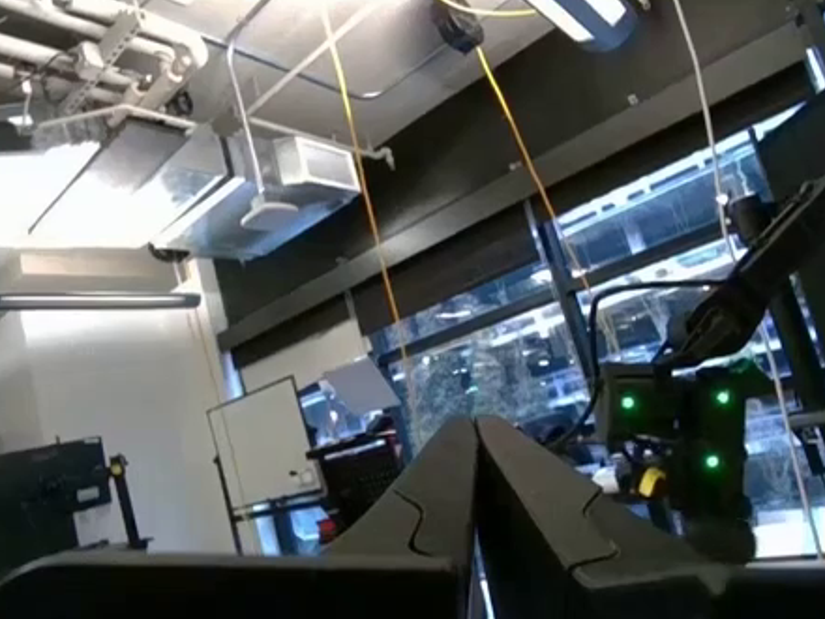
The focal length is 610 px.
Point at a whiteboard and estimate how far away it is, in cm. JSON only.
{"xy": [259, 434], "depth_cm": 443.2}
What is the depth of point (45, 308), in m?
4.055
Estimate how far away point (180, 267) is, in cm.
483.8
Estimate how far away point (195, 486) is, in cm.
453.9
